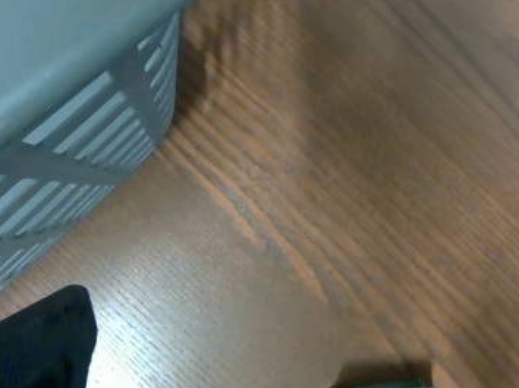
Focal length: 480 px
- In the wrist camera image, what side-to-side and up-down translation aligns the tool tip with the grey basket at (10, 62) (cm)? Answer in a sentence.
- 5.1 centimetres to the left and 5.0 centimetres up should do it.
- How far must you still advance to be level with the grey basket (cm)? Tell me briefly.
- Approximately 0.7 centimetres.
